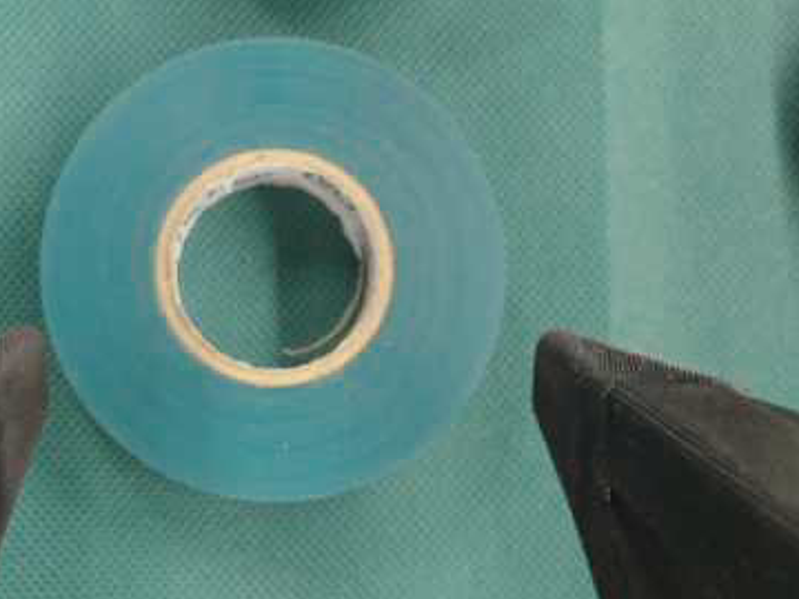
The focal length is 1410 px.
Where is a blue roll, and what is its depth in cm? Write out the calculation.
Location: (305, 116)
Endpoints: (43, 270), (502, 270)
Apparent span = 502 - 43 = 459 px
Real span ~ 7.1 cm
Depth = focal length * real span / apparent span = 1410 * 7.1 / 459 = 21.8 cm
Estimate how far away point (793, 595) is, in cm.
10.0
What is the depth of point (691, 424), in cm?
12.4
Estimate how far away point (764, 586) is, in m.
0.10
